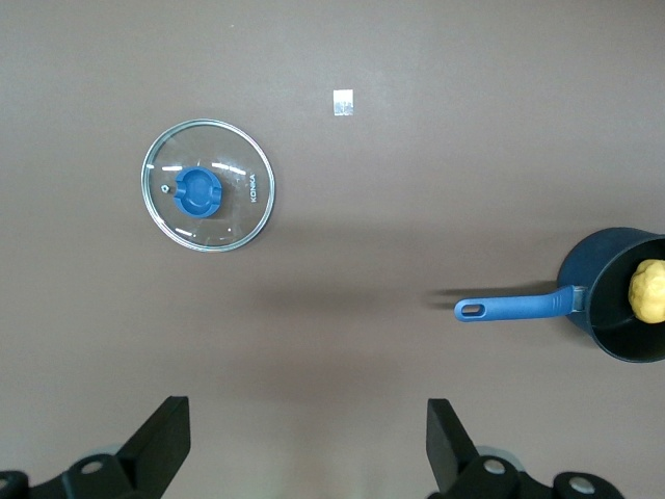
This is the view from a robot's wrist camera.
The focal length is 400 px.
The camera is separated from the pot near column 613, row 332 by 22.1 inches.
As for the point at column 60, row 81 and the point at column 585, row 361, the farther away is the point at column 585, row 361.
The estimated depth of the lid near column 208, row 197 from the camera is 19.3 inches.
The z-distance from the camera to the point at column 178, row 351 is 23.1 inches.
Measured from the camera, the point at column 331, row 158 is 20.6 inches away.
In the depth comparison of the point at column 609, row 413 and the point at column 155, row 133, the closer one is the point at column 155, row 133.
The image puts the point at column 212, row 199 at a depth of 19.2 inches.
